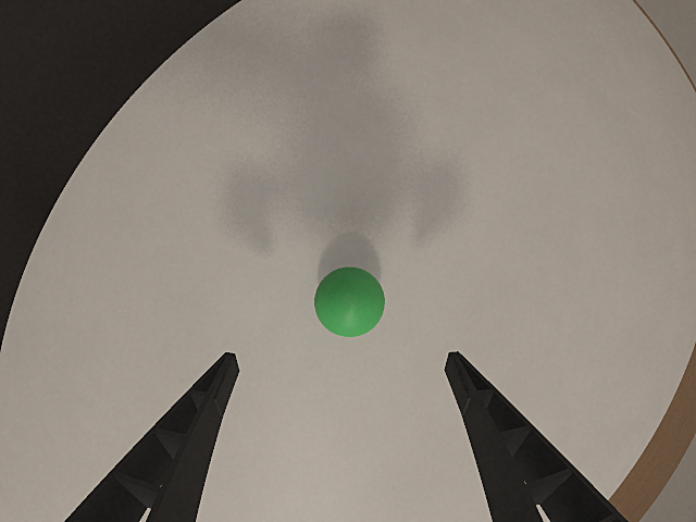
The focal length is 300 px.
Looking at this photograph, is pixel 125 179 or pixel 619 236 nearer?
pixel 125 179

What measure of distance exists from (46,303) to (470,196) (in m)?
0.301

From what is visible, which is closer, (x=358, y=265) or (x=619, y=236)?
(x=358, y=265)

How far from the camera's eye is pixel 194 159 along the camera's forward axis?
0.493 ft

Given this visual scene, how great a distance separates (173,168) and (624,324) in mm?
365

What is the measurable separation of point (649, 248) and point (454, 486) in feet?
0.919

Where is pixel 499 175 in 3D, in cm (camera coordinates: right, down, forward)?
(9.6, -5.4, 16.8)

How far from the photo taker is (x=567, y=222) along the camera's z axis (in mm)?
173

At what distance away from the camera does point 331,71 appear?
0.519 feet

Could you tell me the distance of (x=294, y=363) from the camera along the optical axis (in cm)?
15.5

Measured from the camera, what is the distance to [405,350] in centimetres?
16.1

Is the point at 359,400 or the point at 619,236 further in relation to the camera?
the point at 619,236

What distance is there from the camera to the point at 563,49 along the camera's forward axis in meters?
0.179

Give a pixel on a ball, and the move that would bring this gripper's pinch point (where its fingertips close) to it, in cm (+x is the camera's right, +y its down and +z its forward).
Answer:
(349, 301), offset (0.3, -1.8, 2.9)

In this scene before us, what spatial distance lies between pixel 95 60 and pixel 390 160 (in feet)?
1.664

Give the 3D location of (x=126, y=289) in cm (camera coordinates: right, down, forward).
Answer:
(-13.3, 1.7, 14.6)

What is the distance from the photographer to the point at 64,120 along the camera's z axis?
0.298 metres

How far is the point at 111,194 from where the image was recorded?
14.5 centimetres
